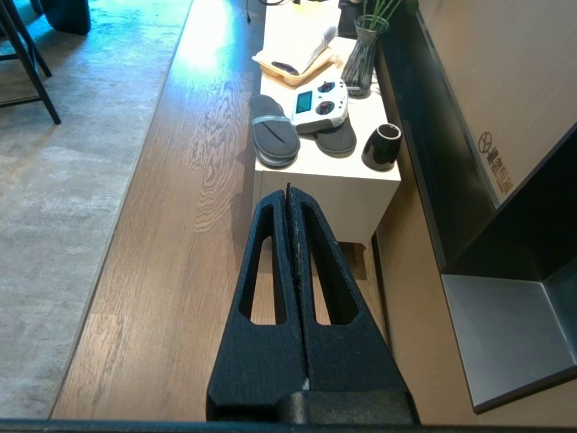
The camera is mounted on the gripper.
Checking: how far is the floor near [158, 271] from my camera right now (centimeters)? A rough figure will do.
Close to 121 cm.
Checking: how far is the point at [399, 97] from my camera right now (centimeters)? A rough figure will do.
Close to 120 cm.
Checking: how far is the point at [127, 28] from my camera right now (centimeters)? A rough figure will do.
Close to 206 cm.
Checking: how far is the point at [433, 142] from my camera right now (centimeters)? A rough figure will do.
Close to 99 cm.
